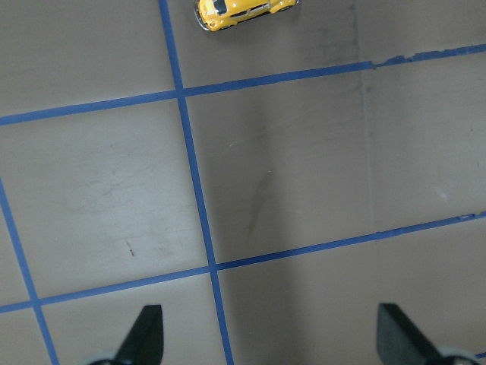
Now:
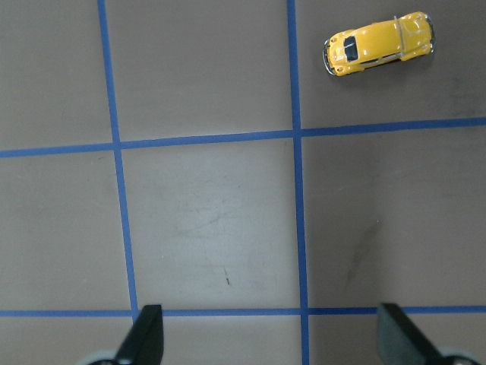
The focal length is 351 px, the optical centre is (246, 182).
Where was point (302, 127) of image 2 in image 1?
[185, 86]
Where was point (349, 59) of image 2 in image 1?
[220, 13]
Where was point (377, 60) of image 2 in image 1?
[246, 12]
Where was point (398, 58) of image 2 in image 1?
[267, 11]
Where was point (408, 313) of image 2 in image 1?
[306, 252]
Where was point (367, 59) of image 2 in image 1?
[236, 12]
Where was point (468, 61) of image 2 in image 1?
[331, 11]
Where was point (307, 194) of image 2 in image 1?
[199, 154]
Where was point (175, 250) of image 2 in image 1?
[69, 230]
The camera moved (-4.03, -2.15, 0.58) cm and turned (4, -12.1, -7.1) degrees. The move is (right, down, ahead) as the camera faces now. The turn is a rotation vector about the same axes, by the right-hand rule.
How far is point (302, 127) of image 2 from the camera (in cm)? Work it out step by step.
Same point in image 1: (185, 86)
Lens distortion: small
Corrected for the turn = (185, 86) rotated by (-4, 12.1, 7.1) degrees = (270, 111)
Shift in x = 270 - 302 = -32 px
Pixels from centre = 270 - 246 = 24 px
Depth = (focal length * move right - pixels from centre * move ahead) / shift = (351 * (-4.03) - 24 * 0.58) / (-32) = (-1414.53 - 13.92) / (-32) = -1428.45 / (-32) = 44.6 cm
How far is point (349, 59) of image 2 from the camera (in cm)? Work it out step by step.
Same point in image 1: (220, 13)
Lens distortion: small
Corrected for the turn = (220, 13) rotated by (-4, 12.1, 7.1) degrees = (313, 43)
Shift in x = 313 - 349 = -36 px
Pixels from centre = 313 - 246 = 67 px
Depth = (focal length * move right - pixels from centre * move ahead) / shift = (351 * (-4.03) - 67 * 0.58) / (-36) = (-1414.53 - 38.86) / (-36) = -1453.39 / (-36) = 40.4 cm
